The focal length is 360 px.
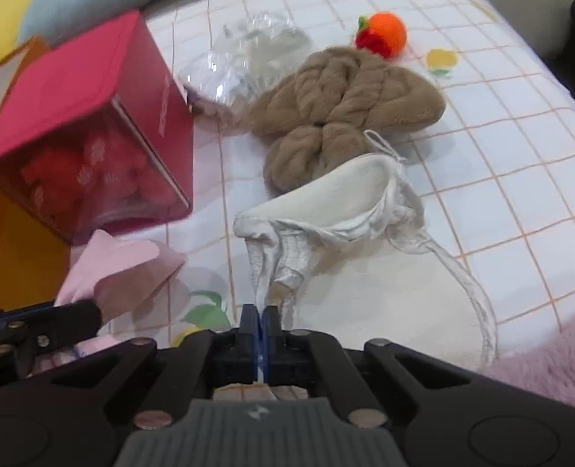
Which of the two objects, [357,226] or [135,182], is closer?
[357,226]

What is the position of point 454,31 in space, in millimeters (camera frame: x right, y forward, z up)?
(178, 309, 208)

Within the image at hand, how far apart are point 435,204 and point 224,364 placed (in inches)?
7.38

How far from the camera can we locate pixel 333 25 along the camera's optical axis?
34.1cm

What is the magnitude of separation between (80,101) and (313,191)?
13.4 centimetres

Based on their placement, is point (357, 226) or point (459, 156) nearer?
point (357, 226)

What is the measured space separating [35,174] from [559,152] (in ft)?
1.24

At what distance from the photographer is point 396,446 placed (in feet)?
0.16

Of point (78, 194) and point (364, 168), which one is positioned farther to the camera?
point (78, 194)

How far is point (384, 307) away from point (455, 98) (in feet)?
0.61

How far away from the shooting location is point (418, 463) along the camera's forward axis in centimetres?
4.5

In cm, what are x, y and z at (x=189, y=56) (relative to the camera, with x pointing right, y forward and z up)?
(-10.6, 36.0, 19.7)

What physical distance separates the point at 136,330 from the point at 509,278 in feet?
0.79

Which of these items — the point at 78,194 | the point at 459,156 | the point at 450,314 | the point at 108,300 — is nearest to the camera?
the point at 108,300

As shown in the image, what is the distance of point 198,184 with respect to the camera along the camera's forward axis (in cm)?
26.8

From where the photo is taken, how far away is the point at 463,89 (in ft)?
0.88

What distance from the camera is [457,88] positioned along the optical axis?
10.58 inches

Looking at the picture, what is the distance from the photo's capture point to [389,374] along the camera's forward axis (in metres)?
0.07

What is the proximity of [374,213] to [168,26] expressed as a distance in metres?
0.40

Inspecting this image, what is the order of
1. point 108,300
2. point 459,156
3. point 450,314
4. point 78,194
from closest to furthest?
1. point 108,300
2. point 450,314
3. point 78,194
4. point 459,156

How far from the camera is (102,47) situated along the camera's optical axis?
192 millimetres

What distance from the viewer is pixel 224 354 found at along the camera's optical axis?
0.09 metres

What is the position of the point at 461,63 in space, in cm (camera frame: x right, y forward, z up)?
(16.5, 28.4, 15.6)
